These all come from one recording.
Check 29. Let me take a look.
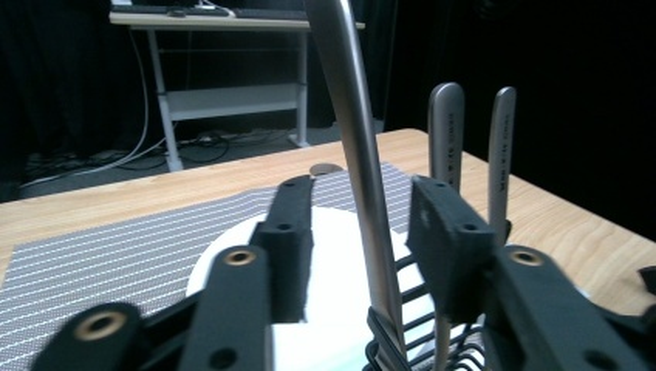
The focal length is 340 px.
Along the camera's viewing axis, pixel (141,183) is 0.425 metres out.
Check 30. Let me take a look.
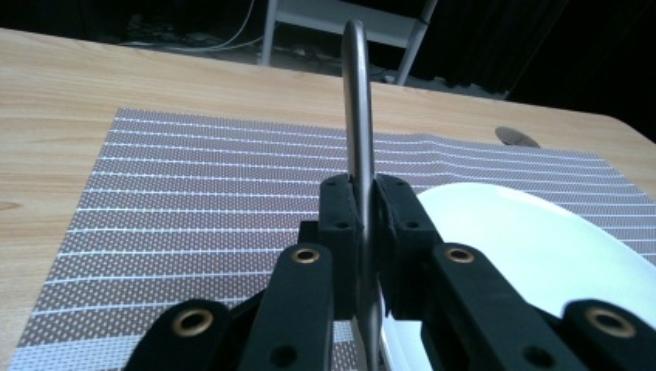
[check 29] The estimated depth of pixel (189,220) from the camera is 0.365 metres.
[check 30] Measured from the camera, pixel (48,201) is 0.157 metres away.
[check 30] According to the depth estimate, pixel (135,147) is 0.196 metres from the camera.
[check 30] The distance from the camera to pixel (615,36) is 1.063 metres.
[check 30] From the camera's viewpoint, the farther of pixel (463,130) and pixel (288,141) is pixel (463,130).
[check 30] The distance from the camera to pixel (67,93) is 0.215 metres.
